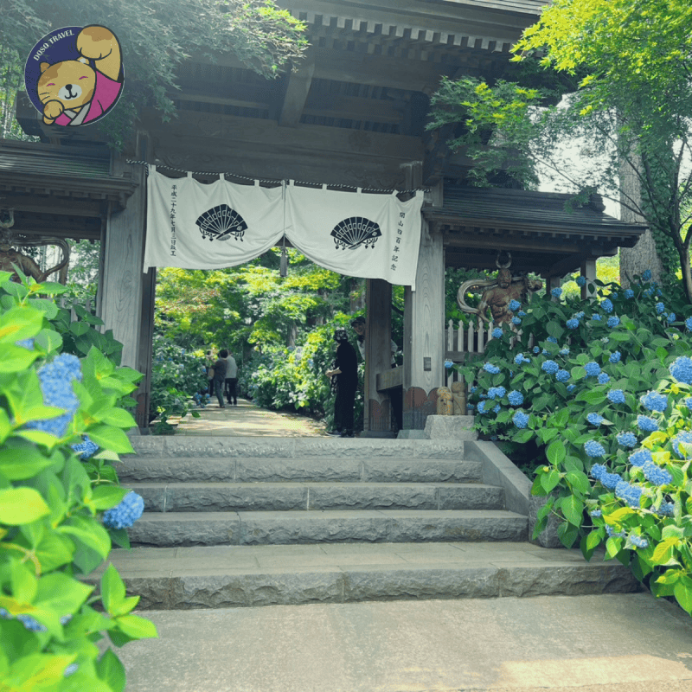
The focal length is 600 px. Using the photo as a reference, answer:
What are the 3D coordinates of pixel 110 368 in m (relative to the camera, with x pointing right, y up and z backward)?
(-0.95, -0.09, -2.41)

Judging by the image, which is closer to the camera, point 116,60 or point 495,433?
point 116,60

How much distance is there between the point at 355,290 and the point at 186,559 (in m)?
9.95

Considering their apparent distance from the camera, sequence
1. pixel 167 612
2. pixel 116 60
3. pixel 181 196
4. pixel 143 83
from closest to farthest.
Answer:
1. pixel 167 612
2. pixel 116 60
3. pixel 143 83
4. pixel 181 196

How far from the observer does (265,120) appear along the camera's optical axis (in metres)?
8.02

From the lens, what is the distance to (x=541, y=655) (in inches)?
121

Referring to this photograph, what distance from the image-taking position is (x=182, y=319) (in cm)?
1786

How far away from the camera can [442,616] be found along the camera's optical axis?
3602 mm

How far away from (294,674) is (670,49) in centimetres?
577

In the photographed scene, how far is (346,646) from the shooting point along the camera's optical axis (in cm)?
313

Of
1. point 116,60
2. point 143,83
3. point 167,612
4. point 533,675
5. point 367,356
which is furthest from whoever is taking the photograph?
point 367,356

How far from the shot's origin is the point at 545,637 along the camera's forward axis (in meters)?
3.32

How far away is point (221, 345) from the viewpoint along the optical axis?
2278 cm

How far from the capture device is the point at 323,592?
3.74 m

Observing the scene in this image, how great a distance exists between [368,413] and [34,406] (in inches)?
329

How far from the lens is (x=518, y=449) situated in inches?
248

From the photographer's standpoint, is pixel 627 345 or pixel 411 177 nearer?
pixel 627 345

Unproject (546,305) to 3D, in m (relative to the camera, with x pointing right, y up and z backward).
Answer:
(2.31, 0.46, -6.91)

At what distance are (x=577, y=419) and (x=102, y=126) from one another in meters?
5.59

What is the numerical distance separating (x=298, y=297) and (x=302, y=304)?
0.18 m

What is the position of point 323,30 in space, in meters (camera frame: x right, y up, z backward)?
(-0.24, 3.35, -6.37)

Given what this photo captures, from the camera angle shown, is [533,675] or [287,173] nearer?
[533,675]

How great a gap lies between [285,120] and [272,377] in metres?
10.7
